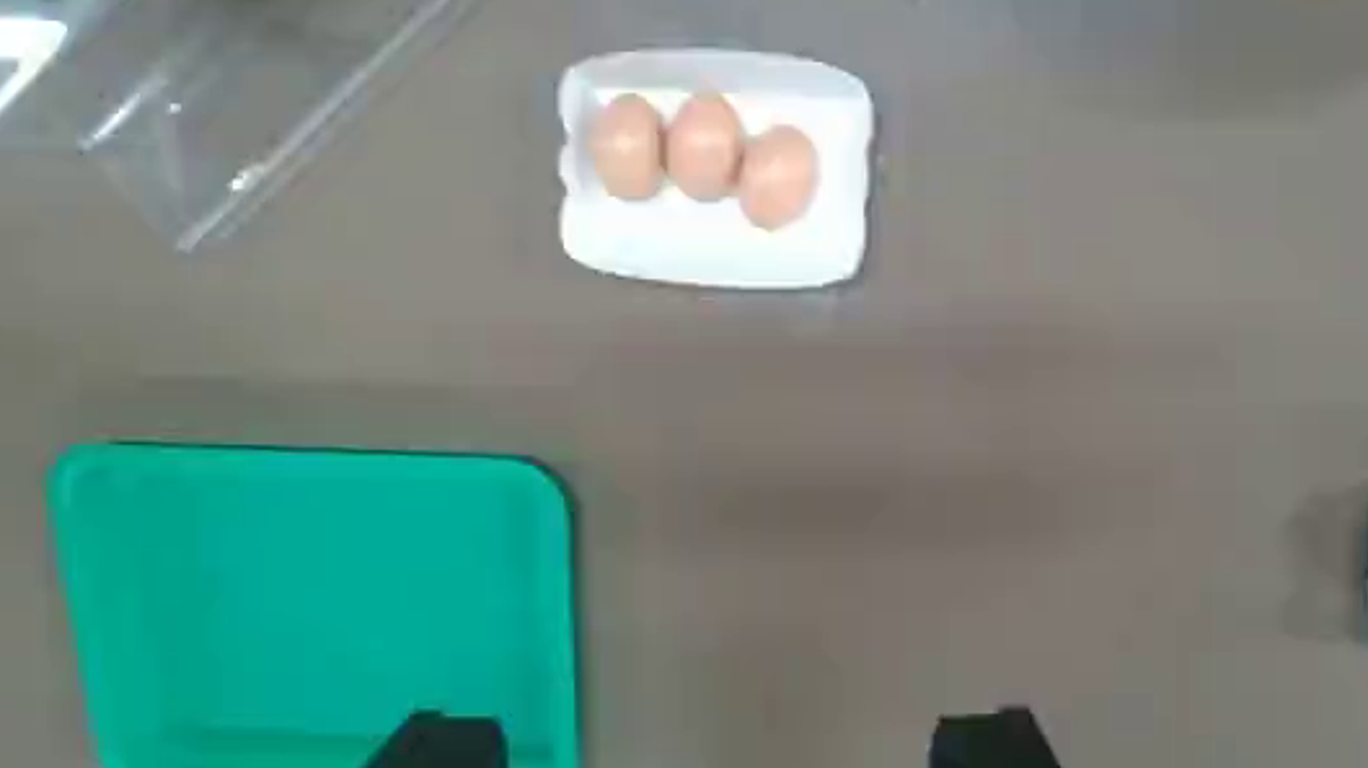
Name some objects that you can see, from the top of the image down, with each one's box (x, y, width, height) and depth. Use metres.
white object: [559, 49, 315, 241]; 0.581 m
brown egg: [665, 93, 80, 109]; 0.549 m
brown egg: [587, 93, 75, 109]; 0.551 m
brown egg: [740, 127, 80, 103]; 0.550 m

